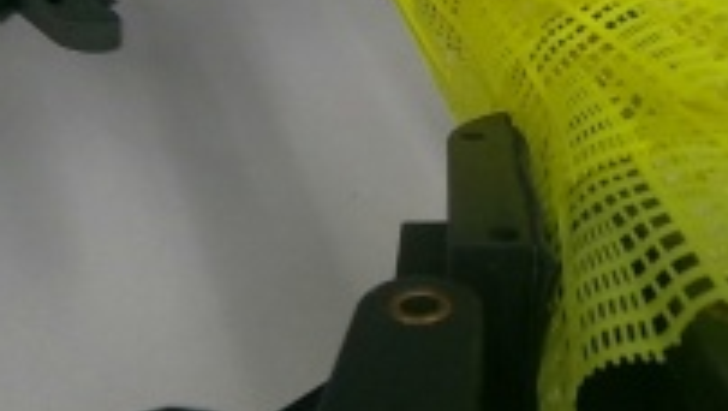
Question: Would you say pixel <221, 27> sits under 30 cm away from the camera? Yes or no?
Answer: yes

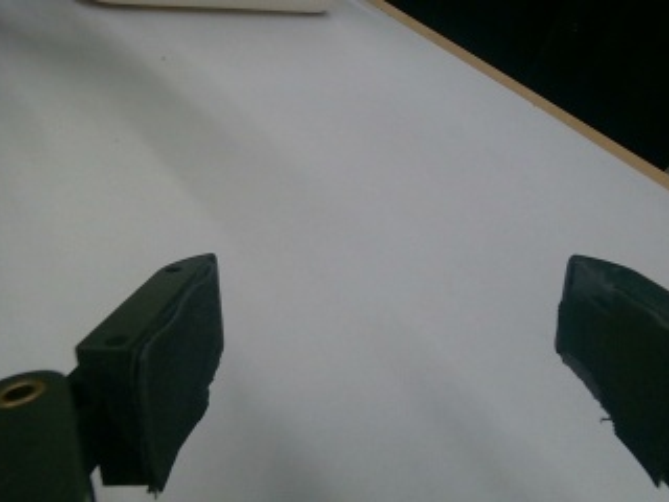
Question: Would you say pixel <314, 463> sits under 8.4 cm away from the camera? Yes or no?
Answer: no

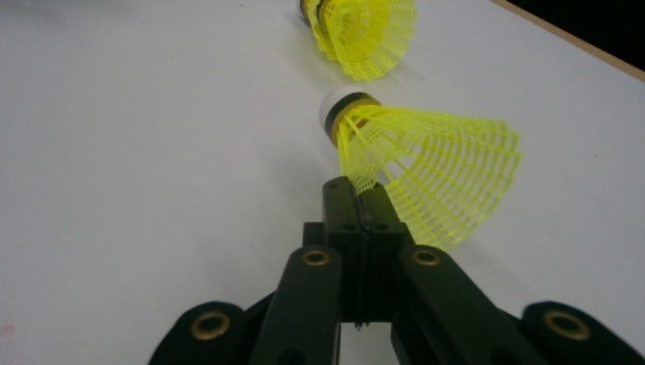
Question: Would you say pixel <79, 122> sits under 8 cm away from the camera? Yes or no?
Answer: no

